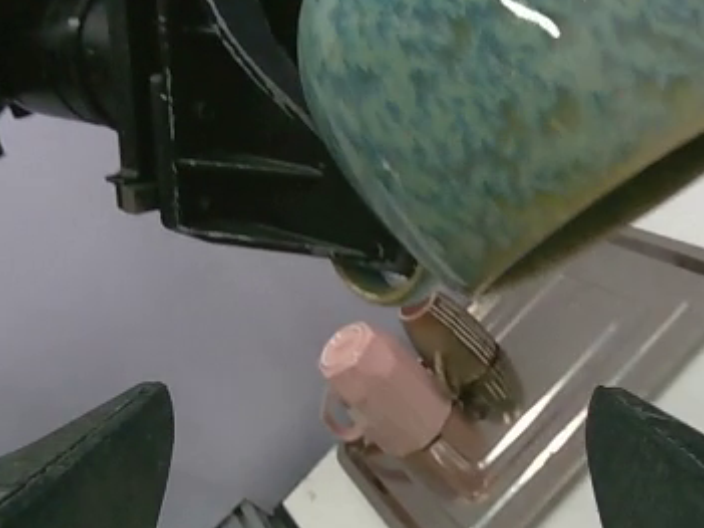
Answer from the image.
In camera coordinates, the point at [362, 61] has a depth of 0.146 meters.
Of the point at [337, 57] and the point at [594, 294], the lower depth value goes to the point at [337, 57].
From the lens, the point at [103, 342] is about 0.735 meters away.
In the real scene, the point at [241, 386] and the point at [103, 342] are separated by 0.143 meters, point to point.
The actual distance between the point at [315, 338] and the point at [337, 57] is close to 0.680 meters.
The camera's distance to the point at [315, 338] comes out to 0.819 meters.
